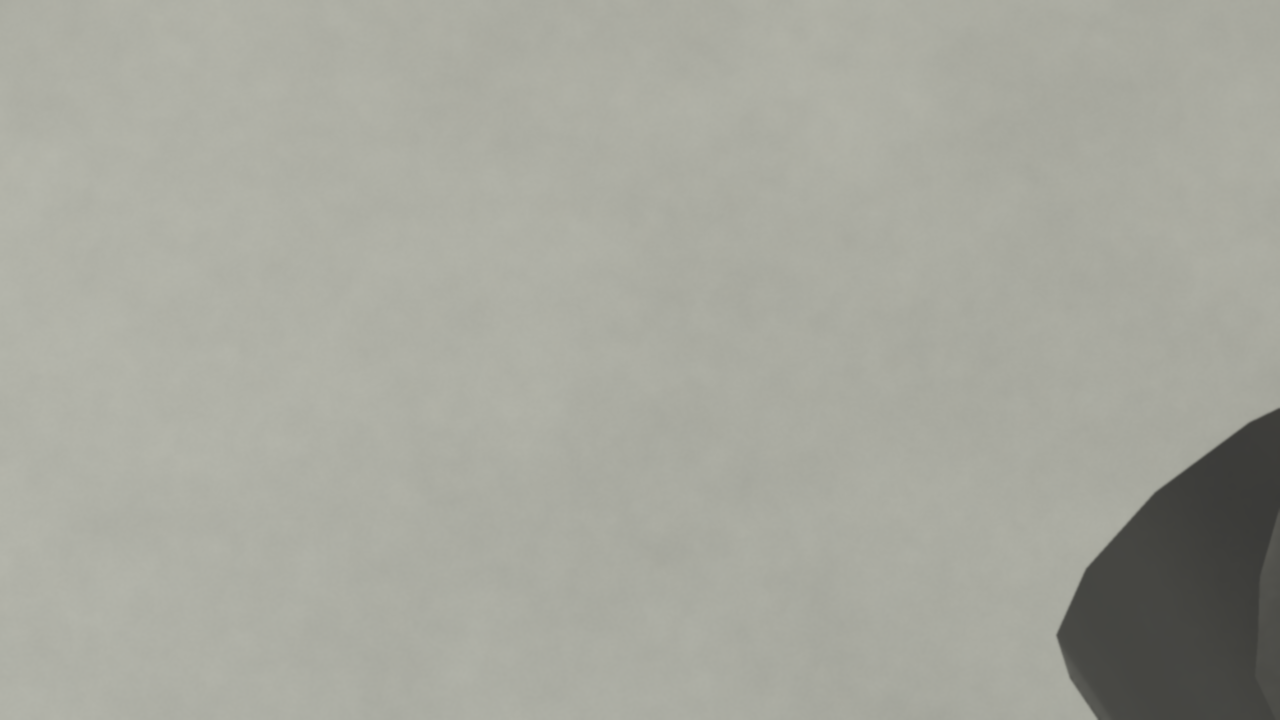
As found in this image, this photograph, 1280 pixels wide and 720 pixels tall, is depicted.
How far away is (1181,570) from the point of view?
31.86 inches

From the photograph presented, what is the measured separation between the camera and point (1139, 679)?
2.683 ft

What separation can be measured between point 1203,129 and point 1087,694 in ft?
0.893

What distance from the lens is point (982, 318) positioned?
3.487 ft

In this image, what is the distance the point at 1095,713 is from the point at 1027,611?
0.579ft

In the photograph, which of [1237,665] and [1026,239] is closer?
[1237,665]

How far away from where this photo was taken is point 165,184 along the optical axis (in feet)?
3.556

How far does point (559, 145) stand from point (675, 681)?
0.136 metres

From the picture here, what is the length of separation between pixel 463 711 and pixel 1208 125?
21.7 cm

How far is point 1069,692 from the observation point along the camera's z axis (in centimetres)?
101.4

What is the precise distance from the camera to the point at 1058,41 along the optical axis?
1102 millimetres

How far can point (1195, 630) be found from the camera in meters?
0.807

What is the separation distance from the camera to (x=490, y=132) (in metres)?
1.090

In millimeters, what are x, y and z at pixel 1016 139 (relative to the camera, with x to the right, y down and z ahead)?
(83, -48, 1088)

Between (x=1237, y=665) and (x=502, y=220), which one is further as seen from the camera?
(x=502, y=220)

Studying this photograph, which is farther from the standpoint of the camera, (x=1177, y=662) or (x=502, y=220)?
(x=502, y=220)

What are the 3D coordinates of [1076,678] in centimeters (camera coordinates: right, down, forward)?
(7.4, 5.4, 84.5)

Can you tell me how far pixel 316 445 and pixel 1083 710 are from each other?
0.562 feet

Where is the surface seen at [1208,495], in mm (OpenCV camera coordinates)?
(93, 22, 810)

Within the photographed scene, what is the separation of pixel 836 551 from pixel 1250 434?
23.2 centimetres

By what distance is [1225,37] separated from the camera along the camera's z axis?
3.616 feet
